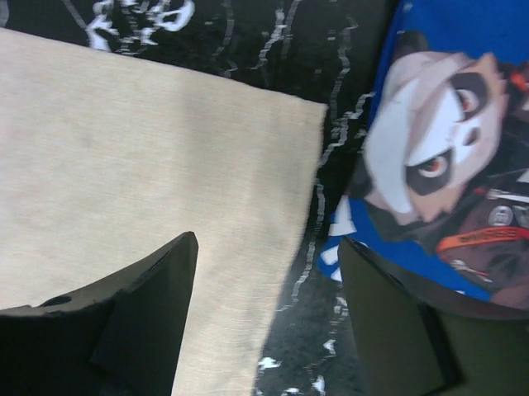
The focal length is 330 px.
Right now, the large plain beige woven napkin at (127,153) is 11 cm from the gripper tips.
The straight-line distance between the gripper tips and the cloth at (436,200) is 9 cm.
